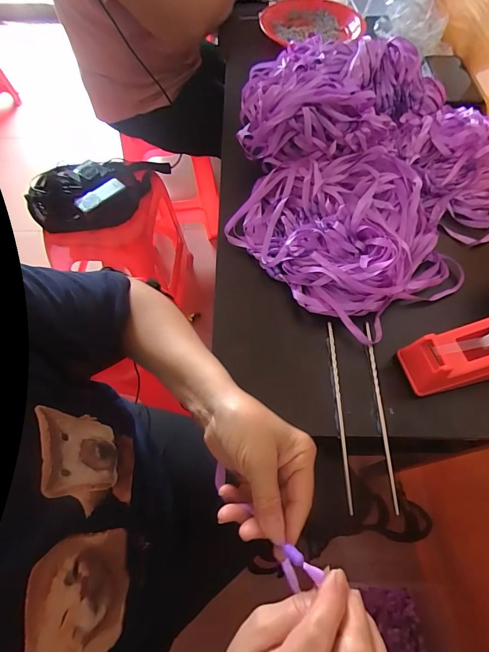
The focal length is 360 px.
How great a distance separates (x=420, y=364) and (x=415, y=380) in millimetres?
23

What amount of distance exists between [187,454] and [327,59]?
672 mm

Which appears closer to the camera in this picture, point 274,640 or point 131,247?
point 274,640

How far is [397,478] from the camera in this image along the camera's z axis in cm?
94.8

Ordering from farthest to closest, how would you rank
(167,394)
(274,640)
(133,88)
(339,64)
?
(133,88), (167,394), (339,64), (274,640)

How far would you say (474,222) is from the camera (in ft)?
1.889

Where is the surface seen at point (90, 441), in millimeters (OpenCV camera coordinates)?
(-137, 102, 322)

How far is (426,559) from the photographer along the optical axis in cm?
88.6

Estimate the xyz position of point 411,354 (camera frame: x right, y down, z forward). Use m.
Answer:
(0.196, 0.033, 0.426)

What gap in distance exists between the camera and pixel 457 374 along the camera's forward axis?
401 mm

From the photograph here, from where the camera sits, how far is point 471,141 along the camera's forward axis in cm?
57.3

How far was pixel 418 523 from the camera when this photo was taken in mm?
899

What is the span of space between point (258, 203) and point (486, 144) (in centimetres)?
36.9

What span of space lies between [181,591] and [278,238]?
1.573ft

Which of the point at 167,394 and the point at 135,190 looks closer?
the point at 167,394

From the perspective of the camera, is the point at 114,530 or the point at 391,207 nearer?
the point at 114,530

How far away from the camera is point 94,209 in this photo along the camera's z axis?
942 millimetres

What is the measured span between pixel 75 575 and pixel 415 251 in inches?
20.95

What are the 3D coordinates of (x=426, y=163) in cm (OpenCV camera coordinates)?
(29.2, -26.0, 58.0)

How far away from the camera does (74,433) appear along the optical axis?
12.27 inches

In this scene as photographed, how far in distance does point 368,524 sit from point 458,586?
237 mm

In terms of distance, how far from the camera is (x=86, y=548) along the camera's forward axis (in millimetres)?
285

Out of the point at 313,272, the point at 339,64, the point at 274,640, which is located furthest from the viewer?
the point at 339,64
